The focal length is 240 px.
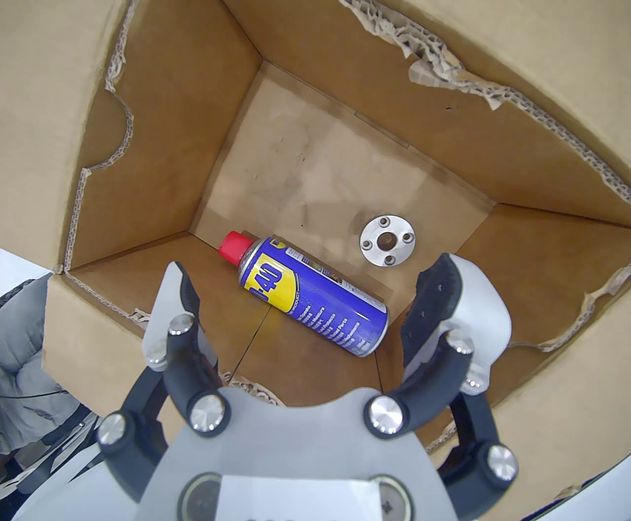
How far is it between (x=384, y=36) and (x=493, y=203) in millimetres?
213

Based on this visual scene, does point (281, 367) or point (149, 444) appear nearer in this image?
point (149, 444)

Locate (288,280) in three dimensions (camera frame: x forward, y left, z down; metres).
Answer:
(0.234, 0.020, 0.030)

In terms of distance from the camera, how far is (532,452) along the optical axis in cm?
13.9

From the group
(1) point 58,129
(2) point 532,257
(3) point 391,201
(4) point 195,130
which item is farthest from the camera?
(3) point 391,201

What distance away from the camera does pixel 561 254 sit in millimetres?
148

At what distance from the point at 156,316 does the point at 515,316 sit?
0.217 metres

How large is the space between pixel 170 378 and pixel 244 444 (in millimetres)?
34

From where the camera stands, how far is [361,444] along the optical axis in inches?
2.02

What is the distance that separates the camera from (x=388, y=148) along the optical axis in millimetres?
241

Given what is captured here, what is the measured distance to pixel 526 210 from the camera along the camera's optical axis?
0.195 meters

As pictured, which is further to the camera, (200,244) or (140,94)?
(200,244)

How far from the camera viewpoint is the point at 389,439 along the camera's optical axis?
0.171ft

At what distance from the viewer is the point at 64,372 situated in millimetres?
186

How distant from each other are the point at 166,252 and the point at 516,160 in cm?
30.6

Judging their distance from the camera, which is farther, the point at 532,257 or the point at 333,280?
the point at 333,280

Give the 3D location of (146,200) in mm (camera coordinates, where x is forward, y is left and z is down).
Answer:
(204, 143, -44)

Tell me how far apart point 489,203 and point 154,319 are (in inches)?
11.75

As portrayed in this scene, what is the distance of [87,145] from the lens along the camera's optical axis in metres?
0.134

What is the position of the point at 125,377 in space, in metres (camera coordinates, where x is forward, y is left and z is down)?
(0.172, 0.140, 0.097)

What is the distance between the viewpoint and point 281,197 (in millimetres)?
273

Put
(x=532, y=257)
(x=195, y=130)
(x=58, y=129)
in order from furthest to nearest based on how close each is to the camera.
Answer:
(x=195, y=130)
(x=532, y=257)
(x=58, y=129)

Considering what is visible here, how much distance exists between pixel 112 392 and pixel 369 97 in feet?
1.038
